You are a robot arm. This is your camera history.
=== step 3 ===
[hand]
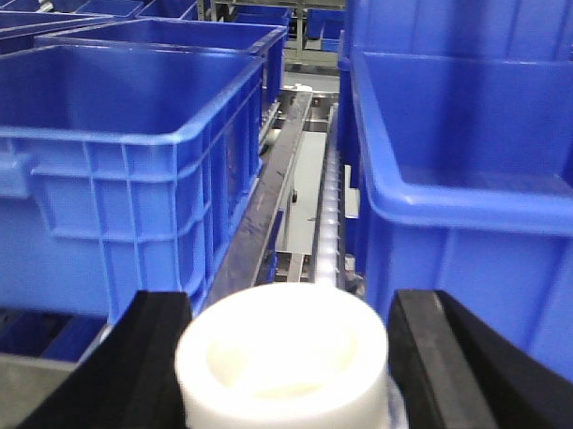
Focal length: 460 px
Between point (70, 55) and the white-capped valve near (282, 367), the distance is 28 inches.
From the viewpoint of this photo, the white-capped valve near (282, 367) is 4 inches away.
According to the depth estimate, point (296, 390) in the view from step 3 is 4 inches from the camera.
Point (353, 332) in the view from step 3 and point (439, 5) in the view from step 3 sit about 25 inches from each other.
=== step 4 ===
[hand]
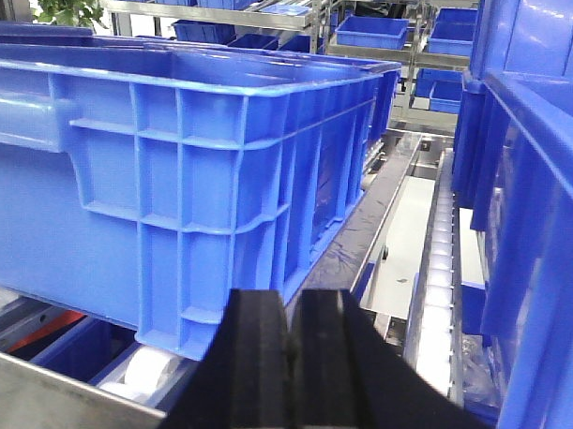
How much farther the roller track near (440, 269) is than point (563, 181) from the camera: 11 inches.
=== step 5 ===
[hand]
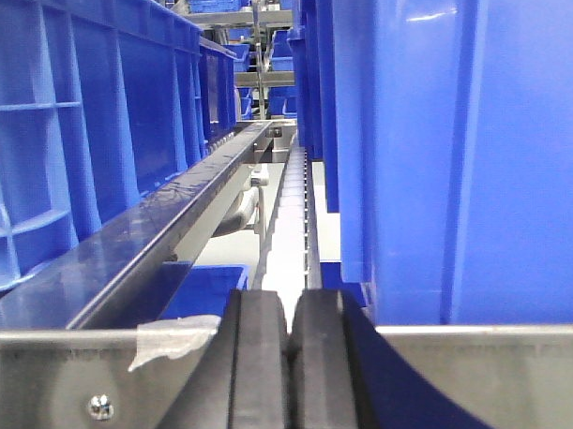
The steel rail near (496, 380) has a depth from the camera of 7 inches.
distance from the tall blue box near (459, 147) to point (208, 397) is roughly 5 inches
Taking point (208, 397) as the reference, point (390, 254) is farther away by 4 inches.
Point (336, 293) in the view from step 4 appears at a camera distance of 4 inches.
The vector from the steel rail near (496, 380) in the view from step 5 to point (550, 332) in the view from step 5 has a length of 1 inch.
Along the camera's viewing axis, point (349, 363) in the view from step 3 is 4 inches out.
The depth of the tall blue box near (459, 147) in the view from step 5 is 6 inches.
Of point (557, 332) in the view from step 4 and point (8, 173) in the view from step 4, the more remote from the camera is point (8, 173) in the view from step 4.
